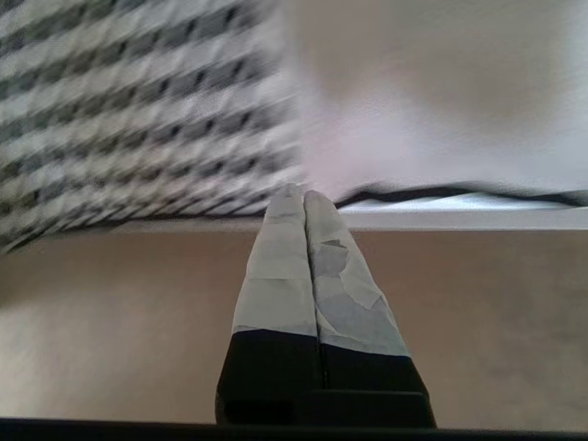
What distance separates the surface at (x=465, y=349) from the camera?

Somewhere near 33.2cm.

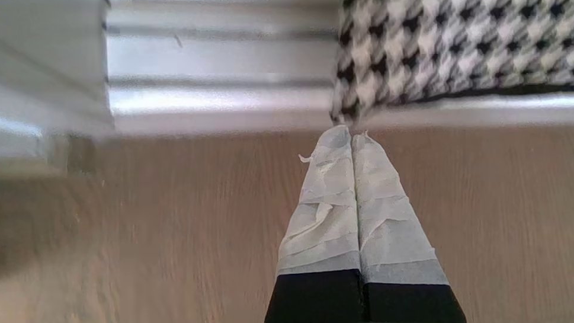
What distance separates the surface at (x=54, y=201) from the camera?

Somewhere near 35.7cm.

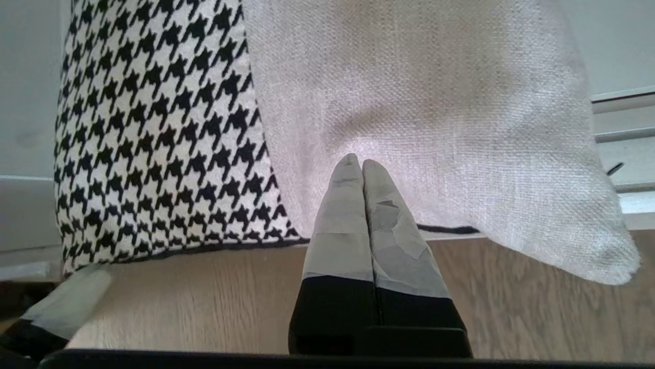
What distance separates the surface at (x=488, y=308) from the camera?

Somewhere near 33.9cm.

